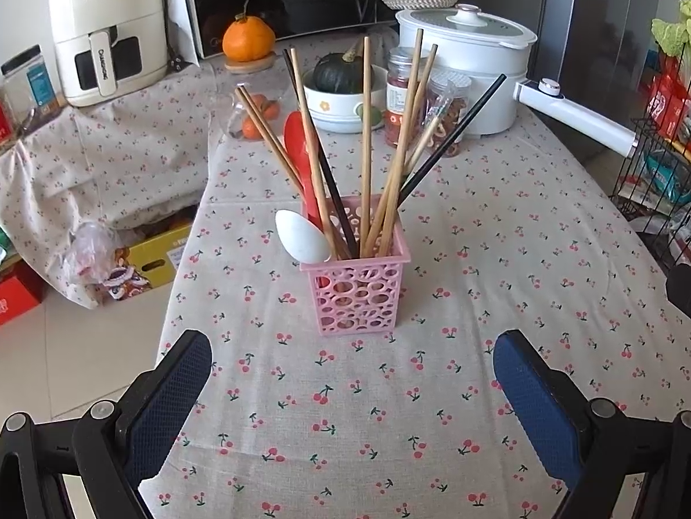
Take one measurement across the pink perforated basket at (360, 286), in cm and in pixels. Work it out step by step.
Actual size ≈ 7.4 cm
Opposite edges: (313, 300), (402, 273)
Size in pixels = √((402 - 313)² + (300 - 273)²) = 93 px
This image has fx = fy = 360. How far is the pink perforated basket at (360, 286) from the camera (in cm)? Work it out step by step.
Depth = focal length × actual size / size in pixels = 360 × 7.4 / 93 = 28.6 cm
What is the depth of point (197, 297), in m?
0.34
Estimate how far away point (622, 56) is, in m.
0.78
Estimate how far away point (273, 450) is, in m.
0.24
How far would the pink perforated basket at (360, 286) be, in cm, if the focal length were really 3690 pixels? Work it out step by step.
Depth = focal length × actual size / size in pixels = 3690 × 7.4 / 93 = 293.6 cm
